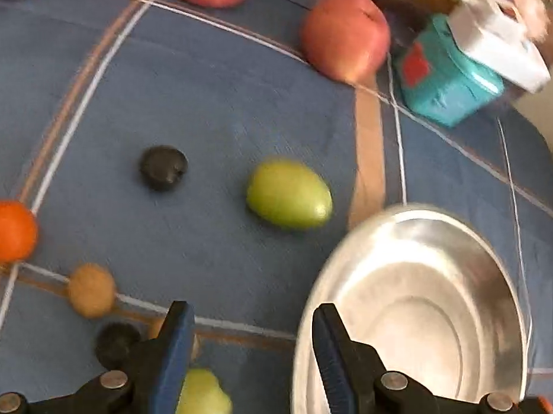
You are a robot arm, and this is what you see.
For the small green fruit at pixel (288,192), the width is 51 mm.
The distance from the camera to the small green fruit at pixel (288,192) is 202 mm.
